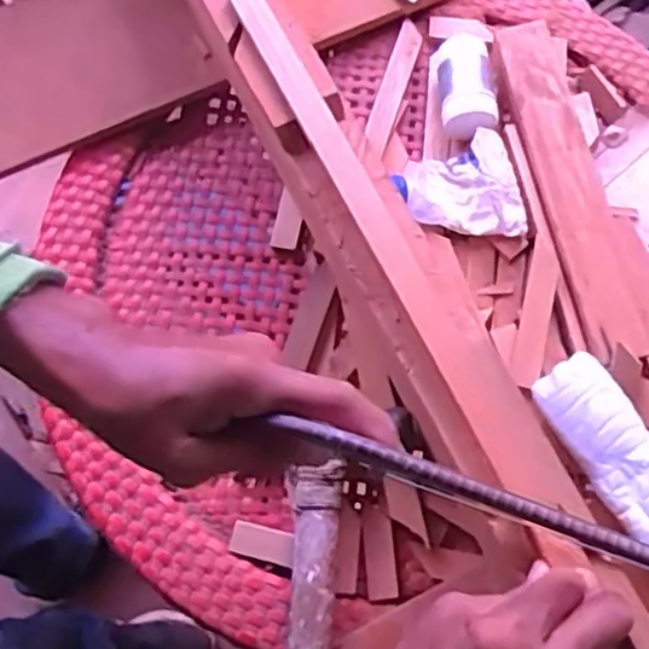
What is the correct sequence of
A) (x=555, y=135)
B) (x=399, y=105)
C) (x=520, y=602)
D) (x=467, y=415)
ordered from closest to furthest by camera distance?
(x=520, y=602) < (x=467, y=415) < (x=555, y=135) < (x=399, y=105)

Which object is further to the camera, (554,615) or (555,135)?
(555,135)

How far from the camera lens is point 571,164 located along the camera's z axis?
0.57 metres

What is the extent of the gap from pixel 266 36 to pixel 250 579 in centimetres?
38.0

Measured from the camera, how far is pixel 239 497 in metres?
0.58

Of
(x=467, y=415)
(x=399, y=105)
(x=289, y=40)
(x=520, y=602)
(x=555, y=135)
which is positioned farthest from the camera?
(x=399, y=105)

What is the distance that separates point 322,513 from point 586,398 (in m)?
0.20

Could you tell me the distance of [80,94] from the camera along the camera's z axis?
25.53 inches

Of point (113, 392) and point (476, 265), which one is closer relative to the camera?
point (113, 392)

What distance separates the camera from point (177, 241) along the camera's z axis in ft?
2.09

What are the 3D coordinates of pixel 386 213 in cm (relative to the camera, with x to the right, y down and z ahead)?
(4.1, -7.2, 48.1)

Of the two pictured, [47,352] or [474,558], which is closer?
[47,352]

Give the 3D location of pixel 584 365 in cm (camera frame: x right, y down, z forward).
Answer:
(18.6, 2.9, 51.8)

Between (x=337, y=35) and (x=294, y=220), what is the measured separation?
6.72 inches

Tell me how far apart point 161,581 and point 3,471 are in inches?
22.27

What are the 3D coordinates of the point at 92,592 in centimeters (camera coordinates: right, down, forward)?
(-35.5, 41.5, 123.3)

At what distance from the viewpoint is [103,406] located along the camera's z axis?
379mm

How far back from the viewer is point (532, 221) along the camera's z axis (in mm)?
579

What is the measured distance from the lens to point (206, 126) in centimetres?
67.2

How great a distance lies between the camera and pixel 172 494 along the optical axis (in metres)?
0.58

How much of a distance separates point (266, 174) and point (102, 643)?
0.83m

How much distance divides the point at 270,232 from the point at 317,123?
15.5cm

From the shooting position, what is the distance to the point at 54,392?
1.301 ft
